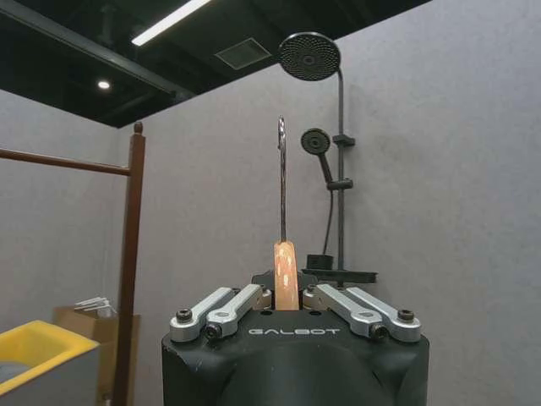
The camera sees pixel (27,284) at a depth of 84.0in.
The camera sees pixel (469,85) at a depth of 45.0in.
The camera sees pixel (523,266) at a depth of 38.7in.
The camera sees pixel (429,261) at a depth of 45.0in.
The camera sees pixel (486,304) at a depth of 40.3in.
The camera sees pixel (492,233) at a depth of 41.1in.
